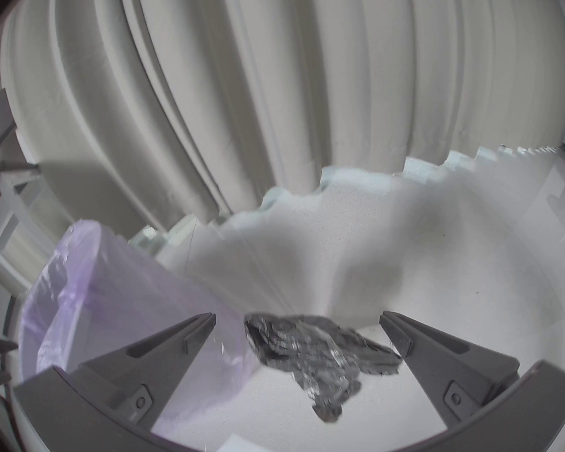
Input: What's the distance to the point at (245,277) from the camera position? In centimetres, please.
Output: 33.6 cm.
Input: Note to self: check how much farther the point at (243,115) is from the camera than the point at (288,76). In centimetres, please.
Output: 5.9 cm.
Input: Say the depth of the point at (273,114). In centimetres, please.
Output: 30.4 cm.
Input: How far into the scene is the point at (416,210), counting from the camera? In centimetres, please.
Output: 35.0 cm.
Input: At what distance from the camera does the point at (407,264) appear? In centimetres, please.
Output: 27.1 cm.
Input: Could you work out the distance between the point at (238,68) and the point at (416,210)? In centimetres, please.
Output: 48.0 cm.
Input: Quick one: depth of the point at (238,68)? In centimetres, please.
Output: 25.2 cm.
